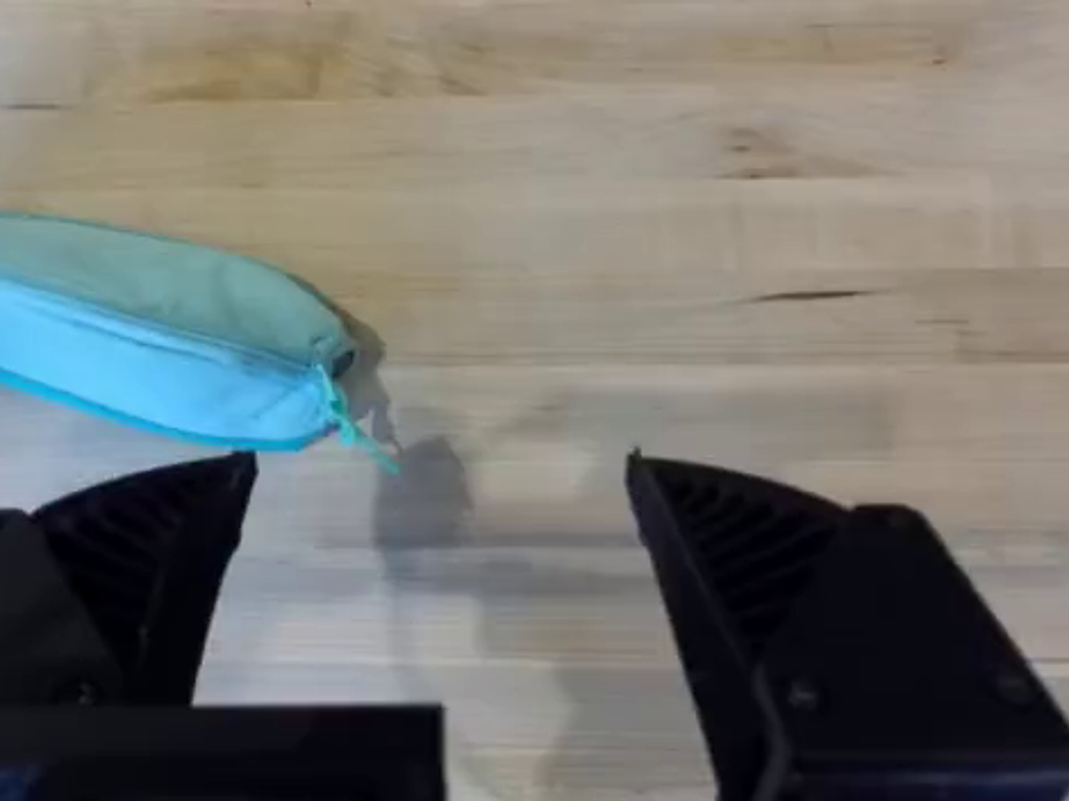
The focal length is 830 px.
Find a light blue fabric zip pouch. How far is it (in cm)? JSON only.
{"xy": [128, 321], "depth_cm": 32.5}
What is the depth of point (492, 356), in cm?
41.0
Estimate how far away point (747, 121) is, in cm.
41.0
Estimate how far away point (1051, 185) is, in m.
0.399
